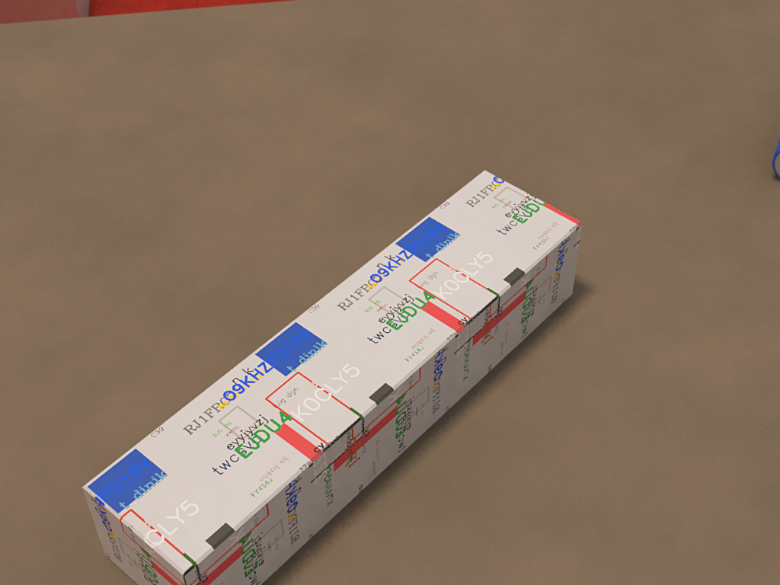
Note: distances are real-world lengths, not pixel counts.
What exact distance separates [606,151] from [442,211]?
0.115 m

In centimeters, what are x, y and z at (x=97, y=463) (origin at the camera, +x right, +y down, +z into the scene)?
(-9.7, 5.7, 39.0)

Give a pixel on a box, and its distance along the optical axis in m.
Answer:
(335, 394), 0.361 m

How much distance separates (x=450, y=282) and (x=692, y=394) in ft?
0.310

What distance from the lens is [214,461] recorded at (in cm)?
34.4

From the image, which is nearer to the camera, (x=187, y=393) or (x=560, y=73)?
(x=187, y=393)

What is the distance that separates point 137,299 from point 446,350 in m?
0.131

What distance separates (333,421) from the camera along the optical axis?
0.354m

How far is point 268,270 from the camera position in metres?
0.452

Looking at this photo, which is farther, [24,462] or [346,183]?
[346,183]

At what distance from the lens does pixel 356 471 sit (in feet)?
1.217

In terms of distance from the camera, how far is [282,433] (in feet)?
1.151

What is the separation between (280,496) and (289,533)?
0.021 meters

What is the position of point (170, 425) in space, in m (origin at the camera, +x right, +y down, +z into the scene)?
(-0.066, 0.040, 0.353)

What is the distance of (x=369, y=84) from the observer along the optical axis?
1.757 feet

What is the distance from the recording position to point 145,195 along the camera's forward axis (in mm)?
483

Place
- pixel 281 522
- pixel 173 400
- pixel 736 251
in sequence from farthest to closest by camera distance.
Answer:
pixel 736 251, pixel 173 400, pixel 281 522

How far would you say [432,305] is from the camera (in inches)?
15.23
